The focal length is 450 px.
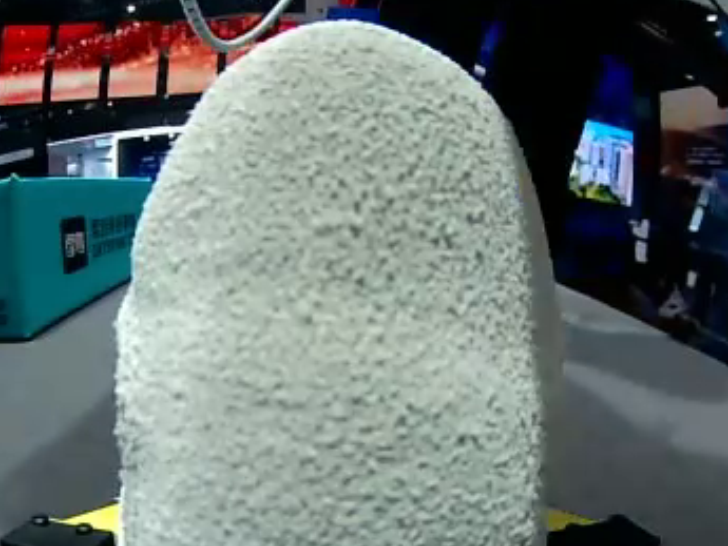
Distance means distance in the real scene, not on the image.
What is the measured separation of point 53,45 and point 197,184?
6204 millimetres

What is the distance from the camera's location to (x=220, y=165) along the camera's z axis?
0.057 meters

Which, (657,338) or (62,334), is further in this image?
(657,338)

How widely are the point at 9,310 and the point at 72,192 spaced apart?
5.72 inches

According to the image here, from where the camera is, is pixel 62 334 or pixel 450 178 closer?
pixel 450 178

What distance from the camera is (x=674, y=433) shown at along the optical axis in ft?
0.638

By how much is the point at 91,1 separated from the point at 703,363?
20.466 feet

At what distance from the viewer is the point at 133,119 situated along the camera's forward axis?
456.7 centimetres

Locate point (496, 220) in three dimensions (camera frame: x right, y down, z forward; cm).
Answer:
(1.8, -0.7, 5.8)

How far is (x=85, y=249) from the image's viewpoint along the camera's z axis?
41.9 cm

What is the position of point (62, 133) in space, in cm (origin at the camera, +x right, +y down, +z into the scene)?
(-355.9, -182.9, 431.7)

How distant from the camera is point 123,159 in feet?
15.188

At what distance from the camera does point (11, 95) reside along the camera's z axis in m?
3.967

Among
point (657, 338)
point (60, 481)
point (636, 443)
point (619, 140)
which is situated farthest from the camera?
point (619, 140)

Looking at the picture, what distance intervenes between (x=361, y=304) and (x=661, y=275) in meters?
4.291

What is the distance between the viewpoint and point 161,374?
0.053 metres

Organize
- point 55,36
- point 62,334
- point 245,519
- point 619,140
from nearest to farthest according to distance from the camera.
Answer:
point 245,519
point 62,334
point 619,140
point 55,36

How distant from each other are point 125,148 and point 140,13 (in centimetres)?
175.6

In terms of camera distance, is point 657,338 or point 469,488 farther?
point 657,338

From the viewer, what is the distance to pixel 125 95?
4.476m

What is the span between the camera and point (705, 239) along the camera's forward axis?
7.296 feet

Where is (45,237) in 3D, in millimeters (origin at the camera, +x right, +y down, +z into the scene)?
(-290, -44, 335)

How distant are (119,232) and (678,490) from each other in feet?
1.980
